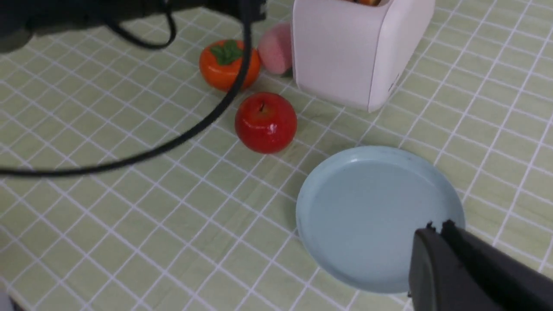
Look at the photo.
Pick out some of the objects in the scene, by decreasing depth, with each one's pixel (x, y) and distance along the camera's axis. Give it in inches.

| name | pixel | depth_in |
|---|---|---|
| orange persimmon | [220, 62] | 22.3 |
| red apple | [265, 122] | 18.9 |
| light blue plate | [359, 212] | 18.5 |

